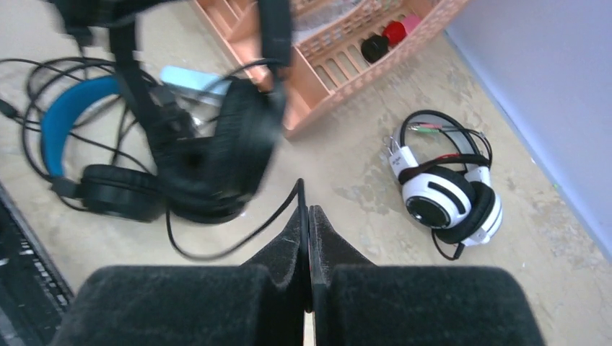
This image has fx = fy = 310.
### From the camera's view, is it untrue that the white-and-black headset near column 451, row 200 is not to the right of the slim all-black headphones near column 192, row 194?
yes

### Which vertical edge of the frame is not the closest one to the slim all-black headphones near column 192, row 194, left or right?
right

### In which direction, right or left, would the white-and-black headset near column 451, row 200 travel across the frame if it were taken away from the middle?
right

